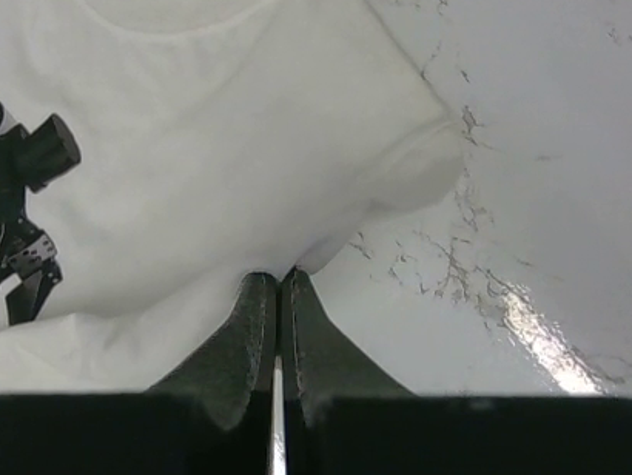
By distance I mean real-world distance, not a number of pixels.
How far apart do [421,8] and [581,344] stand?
0.177 m

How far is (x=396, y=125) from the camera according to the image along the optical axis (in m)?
0.298

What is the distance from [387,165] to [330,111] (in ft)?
0.137

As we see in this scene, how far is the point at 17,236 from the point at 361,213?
0.200 meters

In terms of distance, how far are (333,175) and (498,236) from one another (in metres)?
0.084

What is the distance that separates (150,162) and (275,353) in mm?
254

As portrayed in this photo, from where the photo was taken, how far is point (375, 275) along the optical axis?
11.58 inches

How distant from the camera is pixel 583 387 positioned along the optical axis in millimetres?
270

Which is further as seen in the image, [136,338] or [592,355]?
[136,338]

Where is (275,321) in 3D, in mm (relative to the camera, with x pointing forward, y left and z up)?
(111, 8, -15)

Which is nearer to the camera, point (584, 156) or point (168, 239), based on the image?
point (584, 156)

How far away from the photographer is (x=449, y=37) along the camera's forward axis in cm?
29.6

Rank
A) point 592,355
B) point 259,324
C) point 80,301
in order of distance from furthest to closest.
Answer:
point 80,301 → point 592,355 → point 259,324

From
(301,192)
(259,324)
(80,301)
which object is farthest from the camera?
(80,301)

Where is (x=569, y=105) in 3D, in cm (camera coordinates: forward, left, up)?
(28.1, -11.8, 6.1)

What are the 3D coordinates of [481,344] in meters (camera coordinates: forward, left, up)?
(0.281, -0.075, -0.048)

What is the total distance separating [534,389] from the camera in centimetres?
27.4

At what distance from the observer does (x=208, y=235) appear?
0.315 m

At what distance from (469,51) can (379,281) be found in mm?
121

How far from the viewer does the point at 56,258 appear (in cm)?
33.4

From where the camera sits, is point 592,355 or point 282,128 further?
point 282,128

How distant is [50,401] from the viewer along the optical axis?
3.4 cm

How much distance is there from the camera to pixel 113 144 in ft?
1.096
